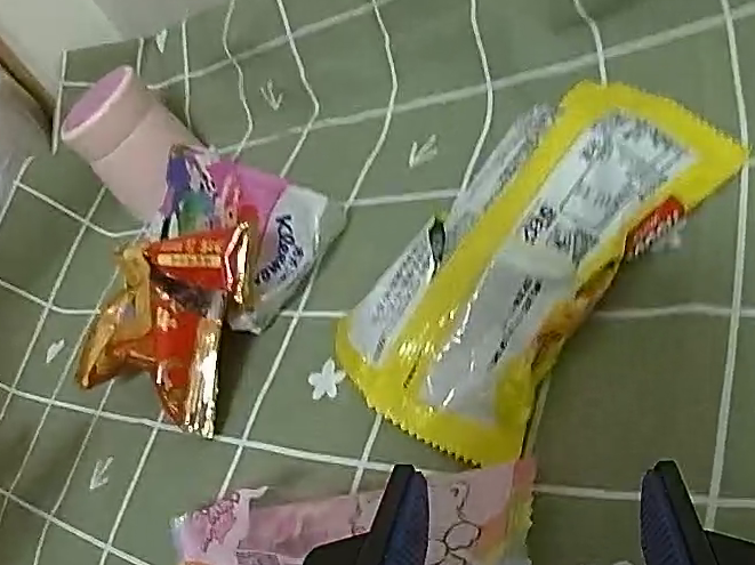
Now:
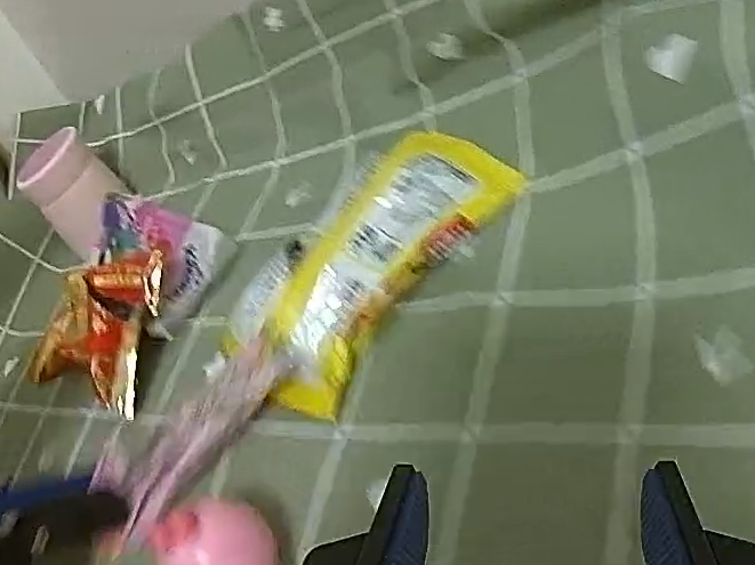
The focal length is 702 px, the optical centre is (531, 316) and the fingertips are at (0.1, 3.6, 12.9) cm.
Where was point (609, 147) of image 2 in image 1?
out of view
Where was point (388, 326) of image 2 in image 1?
[581, 345]
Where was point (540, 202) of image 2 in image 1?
out of view
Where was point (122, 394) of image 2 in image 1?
[199, 409]
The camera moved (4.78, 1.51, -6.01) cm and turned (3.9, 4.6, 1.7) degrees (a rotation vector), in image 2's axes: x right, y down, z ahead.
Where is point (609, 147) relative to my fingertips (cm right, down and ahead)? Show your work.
In image 1: out of view, so can't triangulate
Depth by eye ~ 23.7 cm
Right of the camera = (x - centre x) * depth / focal length = (609 - 531) * 23.7 / 702 = 2.6 cm
Down from the camera = (y - centre y) * depth / focal length = (147 - 316) * 23.7 / 702 = -5.7 cm
From the fingertips = (right, down, depth) - fingertips = (2.6, -5.7, 23.7) - (0.1, 3.6, 12.9) = (2.5, -9.3, 10.8) cm
Between the fingers? no
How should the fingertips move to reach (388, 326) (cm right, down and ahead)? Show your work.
In image 1: (581, 345)
Lens distortion: small
Without the rotation = (581, 345) rotated by (-3.9, -4.6, -1.7) degrees = (526, 392)
Disparity in x = 526 - 388 = 138 px
Pixels from centre = 526 - 531 = -5 px
Depth = (focal length * move right - pixels from centre * move ahead) / disparity = (702 * 4.78 - (-5) * (-6.01)) / 138 = (3355.56 - 30.05) / 138 = 3325.51 / 138 = 24.1 cm
Right of the camera = (x - centre x) * depth / focal length = (388 - 531) * 24.1 / 702 = -4.9 cm
Down from the camera = (y - centre y) * depth / focal length = (326 - 316) * 24.1 / 702 = 0.3 cm
From the fingertips = (right, down, depth) - fingertips = (-4.9, 0.3, 24.1) - (0.1, 3.6, 12.9) = (-5.0, -3.3, 11.2) cm
Between the fingers? no
